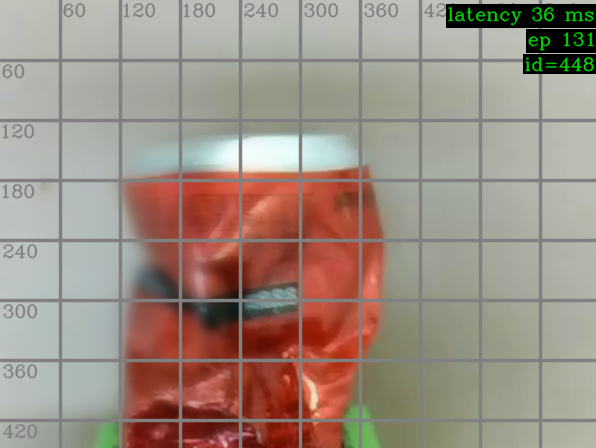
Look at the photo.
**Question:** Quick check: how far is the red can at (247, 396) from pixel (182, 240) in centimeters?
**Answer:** Pixel (182, 240) lies at a distance from the red can at (247, 396) of about 3.1 centimetres.

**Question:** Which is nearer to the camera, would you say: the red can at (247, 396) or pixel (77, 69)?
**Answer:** Looking at the red can at (247, 396) and pixel (77, 69), what sits nearer the lens is the red can at (247, 396).

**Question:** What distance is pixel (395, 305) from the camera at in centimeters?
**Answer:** The distance from the camera to pixel (395, 305) is 16.4 centimetres.

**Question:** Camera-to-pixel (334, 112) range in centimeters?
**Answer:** The distance between the lens and pixel (334, 112) is 16.0 centimetres.

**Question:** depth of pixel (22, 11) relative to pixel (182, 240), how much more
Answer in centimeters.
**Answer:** The additional distance from the camera to pixel (22, 11), beyond pixel (182, 240), is 3.6 centimetres.

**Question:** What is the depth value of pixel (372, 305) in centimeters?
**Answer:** Seen from the camera, pixel (372, 305) lies at a depth of 12.4 centimetres.

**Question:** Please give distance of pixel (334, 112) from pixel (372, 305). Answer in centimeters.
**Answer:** Measured in 3D, the distance from pixel (334, 112) to pixel (372, 305) is 5.7 centimetres.

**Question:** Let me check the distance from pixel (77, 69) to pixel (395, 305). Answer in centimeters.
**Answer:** The 3D distance between pixel (77, 69) and pixel (395, 305) comes to 10.1 centimetres.

